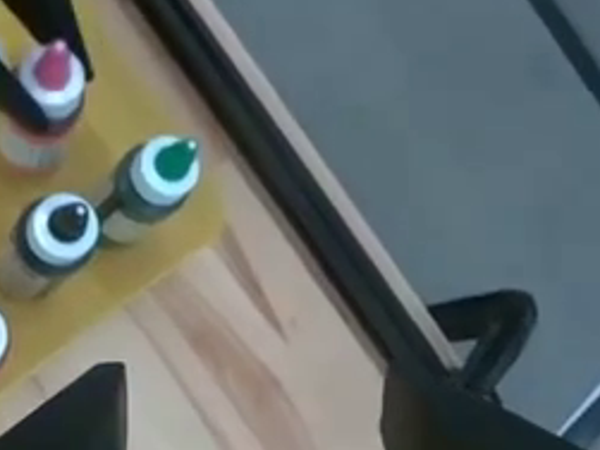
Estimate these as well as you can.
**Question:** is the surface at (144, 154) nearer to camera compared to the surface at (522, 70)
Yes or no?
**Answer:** yes

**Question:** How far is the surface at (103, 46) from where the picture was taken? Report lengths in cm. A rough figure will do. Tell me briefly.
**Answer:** 43 cm from the camera.

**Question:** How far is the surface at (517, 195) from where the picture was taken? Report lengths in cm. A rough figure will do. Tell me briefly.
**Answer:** Roughly 178 cm from the viewpoint.

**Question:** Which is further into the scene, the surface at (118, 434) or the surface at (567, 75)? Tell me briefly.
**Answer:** The surface at (567, 75).

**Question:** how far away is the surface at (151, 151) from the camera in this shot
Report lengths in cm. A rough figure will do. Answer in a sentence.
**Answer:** I'd say 33 cm.

